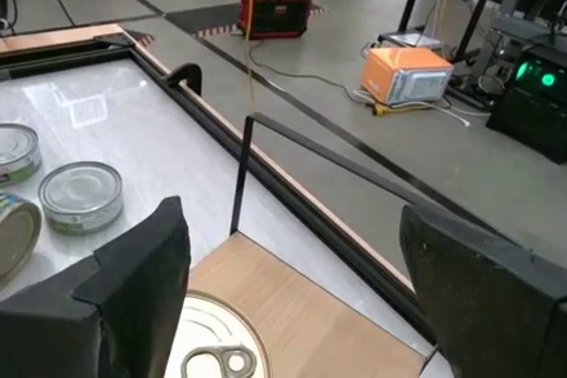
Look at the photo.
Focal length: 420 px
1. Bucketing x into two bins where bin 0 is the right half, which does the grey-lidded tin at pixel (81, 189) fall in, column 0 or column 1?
Column 1.
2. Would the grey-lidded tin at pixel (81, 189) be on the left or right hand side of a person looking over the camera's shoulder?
Left.
